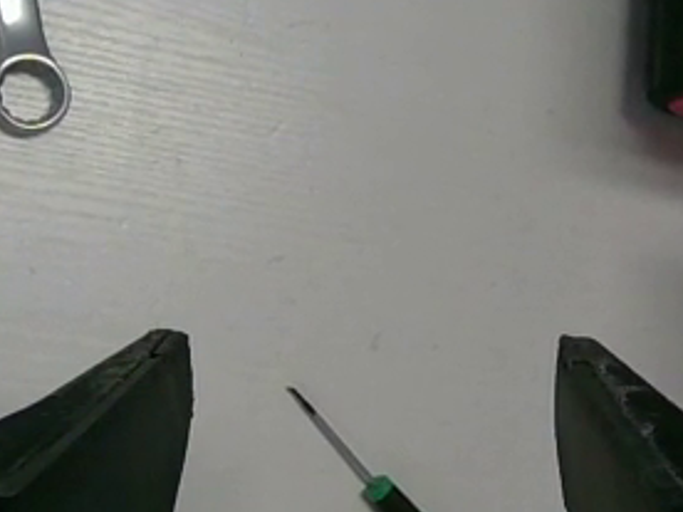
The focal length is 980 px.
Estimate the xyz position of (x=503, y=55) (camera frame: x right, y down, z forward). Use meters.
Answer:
(0.064, -0.079, 0.380)

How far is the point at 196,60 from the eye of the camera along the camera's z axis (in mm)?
322

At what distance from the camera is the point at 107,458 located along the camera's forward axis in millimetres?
112

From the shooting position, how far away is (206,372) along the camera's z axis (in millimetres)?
325

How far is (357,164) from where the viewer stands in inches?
13.81

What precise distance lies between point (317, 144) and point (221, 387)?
90 mm

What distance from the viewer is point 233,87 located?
328mm

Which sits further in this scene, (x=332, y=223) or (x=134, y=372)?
(x=332, y=223)

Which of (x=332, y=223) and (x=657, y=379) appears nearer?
(x=332, y=223)

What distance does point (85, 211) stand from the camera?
306 mm

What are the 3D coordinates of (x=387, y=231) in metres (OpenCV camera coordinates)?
(0.017, -0.009, 0.357)

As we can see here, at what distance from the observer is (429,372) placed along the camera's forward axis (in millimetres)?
366

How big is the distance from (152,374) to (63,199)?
0.617 ft

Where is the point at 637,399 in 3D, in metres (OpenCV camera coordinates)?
(0.035, 0.017, 0.111)

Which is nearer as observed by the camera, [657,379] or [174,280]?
[174,280]

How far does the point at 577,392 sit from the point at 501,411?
263mm

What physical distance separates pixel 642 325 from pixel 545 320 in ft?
0.180

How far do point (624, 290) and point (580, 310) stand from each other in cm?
2.6

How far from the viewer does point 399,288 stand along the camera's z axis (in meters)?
0.360

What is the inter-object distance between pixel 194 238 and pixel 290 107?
2.25 inches

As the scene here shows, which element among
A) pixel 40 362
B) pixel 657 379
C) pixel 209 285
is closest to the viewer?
pixel 40 362

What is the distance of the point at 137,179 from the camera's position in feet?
1.028

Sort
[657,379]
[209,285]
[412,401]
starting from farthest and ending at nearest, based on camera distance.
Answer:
[657,379] → [412,401] → [209,285]
